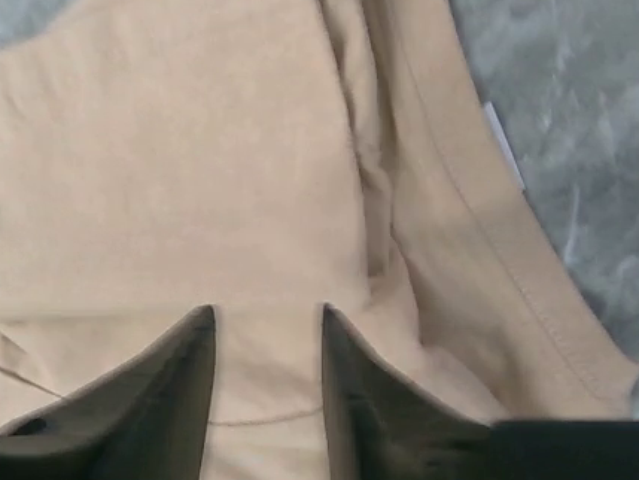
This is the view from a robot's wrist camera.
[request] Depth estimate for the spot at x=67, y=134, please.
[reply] Somewhere near 23.9 centimetres.
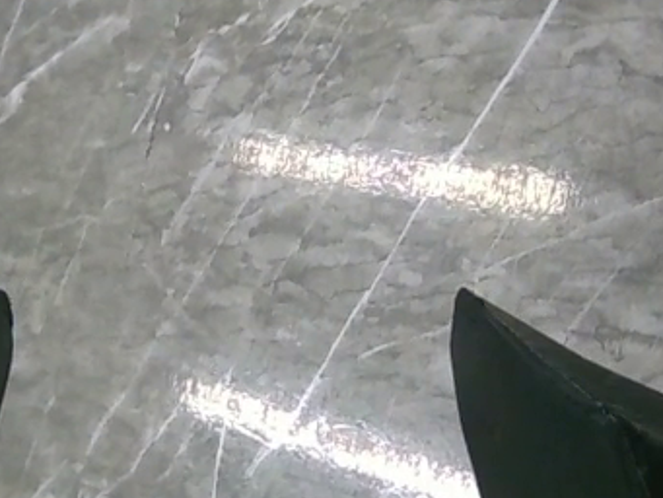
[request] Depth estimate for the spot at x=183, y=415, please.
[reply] Somewhere near 36.2 centimetres.
